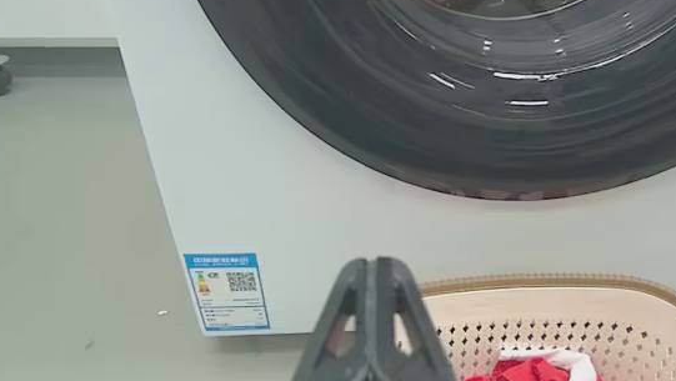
<question>Which has more distance from the camera: the point at <616, 160> or the point at <334, 226>? Tell me briefly.</question>
<answer>the point at <334, 226></answer>
<question>What is the true 3D distance from the point at <442, 292> to the point at <116, 88> (inches)? Tell me briefly.</question>
<answer>36.0 in</answer>
<question>Tell me the distance between the camera and the point at <31, 153>. Give it in inches. Tell me briefly.</question>
<answer>Depth: 40.5 in.</answer>
<question>How far into the scene is the point at <442, 292>, counting from the camera (inches)? Tell me briefly.</question>
<answer>20.5 in or so.</answer>
<question>How far into the scene is the point at <639, 48>, counting from the camera (inches)? Tell me briefly.</question>
<answer>18.1 in from the camera.</answer>
<question>Is the camera more than 10 in away from the point at <275, 170>?</question>
<answer>Yes</answer>
<question>Tell me the distance between the camera and the point at <116, 88>. Give it in inches. Tell me briefly.</question>
<answer>The depth is 48.0 in.</answer>
<question>How distant is the point at <639, 48> from the point at <31, 153> (inches)? Tell me briefly.</question>
<answer>~36.3 in</answer>
